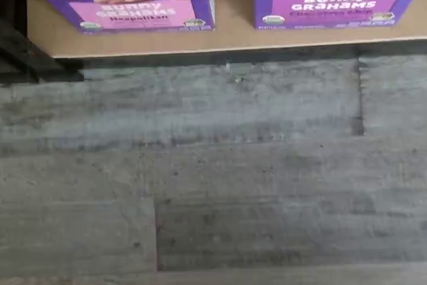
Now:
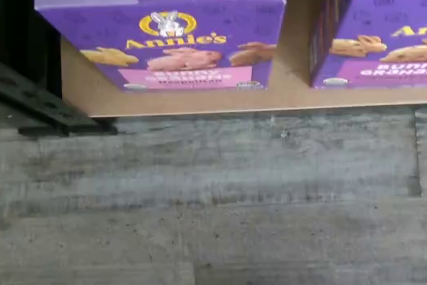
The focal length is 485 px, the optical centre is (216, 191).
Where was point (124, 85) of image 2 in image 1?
[81, 25]
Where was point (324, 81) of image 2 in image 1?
[264, 20]
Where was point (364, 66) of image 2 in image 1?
[292, 0]
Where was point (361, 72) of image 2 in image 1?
[292, 7]
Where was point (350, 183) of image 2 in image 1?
[299, 124]
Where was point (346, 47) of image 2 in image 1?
out of view
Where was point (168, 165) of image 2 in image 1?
[131, 108]
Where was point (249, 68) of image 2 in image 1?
[188, 1]
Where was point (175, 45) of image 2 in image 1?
out of view
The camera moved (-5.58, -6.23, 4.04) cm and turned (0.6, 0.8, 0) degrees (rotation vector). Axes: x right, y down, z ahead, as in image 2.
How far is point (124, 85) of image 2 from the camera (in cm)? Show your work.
Match in image 1: (81, 25)
Lens distortion: small
Without the rotation = (81, 25) rotated by (-0.6, -0.8, 0) degrees = (74, 30)
Disparity in y = 30 - 85 = -55 px
Pixels from centre = 30 - 191 = -161 px
Depth = (focal length · move down - pixels from centre · move ahead) / disparity = (485 · (-6.23) - (-161) · 4.04) / (-55) = (-3021.55 - (-650.44)) / (-55) = -2371.11 / (-55) = 43.1 cm
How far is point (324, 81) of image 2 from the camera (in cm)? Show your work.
Match in image 1: (264, 20)
Lens distortion: small
Without the rotation = (264, 20) rotated by (-0.6, -0.8, 0) degrees = (257, 26)
Disparity in x = 257 - 324 = -67 px
Pixels from centre = 257 - 216 = 41 px
Depth = (focal length · move right - pixels from centre · move ahead) / disparity = (485 · (-5.58) - 41 · 4.04) / (-67) = (-2706.3 - 165.64) / (-67) = -2871.94 / (-67) = 42.9 cm
